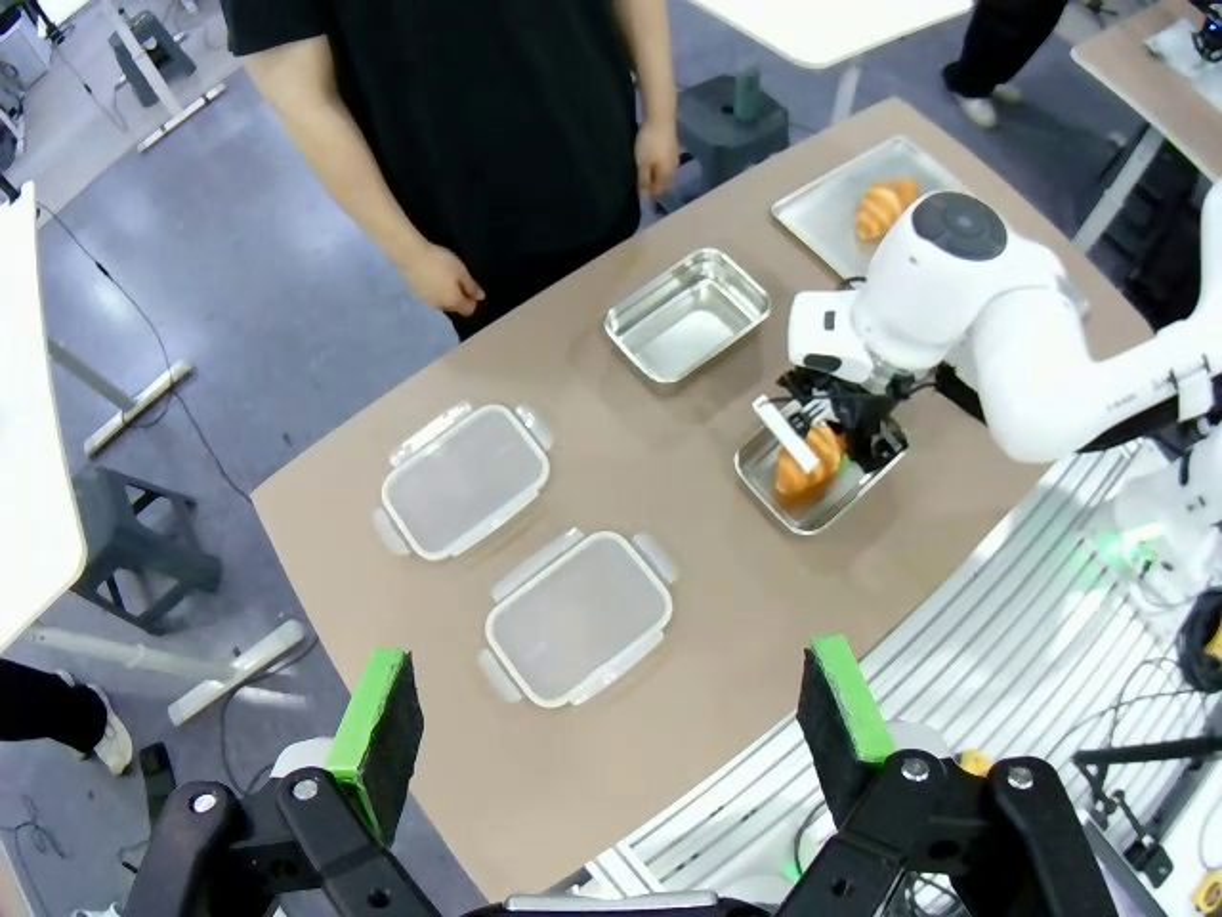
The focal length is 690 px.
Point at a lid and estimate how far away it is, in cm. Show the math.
Location: (472, 469)
Edges: (394, 528), (536, 421)
Size in pixels = sqrt((536 - 394)**2 + (528 - 421)**2) = 178 px
Real size ~ 21.0 cm
Distance = focal length * real size / size in pixels = 690 * 21.0 / 178 = 81.4 cm
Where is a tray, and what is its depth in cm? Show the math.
Location: (707, 304)
Edges: (629, 358), (745, 274)
Size in pixels = sqrt((745 - 629)**2 + (358 - 274)**2) = 143 px
Real size ~ 18.1 cm
Distance = focal length * real size / size in pixels = 690 * 18.1 / 143 = 87.3 cm
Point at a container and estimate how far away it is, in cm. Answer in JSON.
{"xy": [757, 457], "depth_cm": 79.0}
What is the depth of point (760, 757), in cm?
78.7
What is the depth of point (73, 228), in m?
2.290
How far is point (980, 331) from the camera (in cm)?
44.8
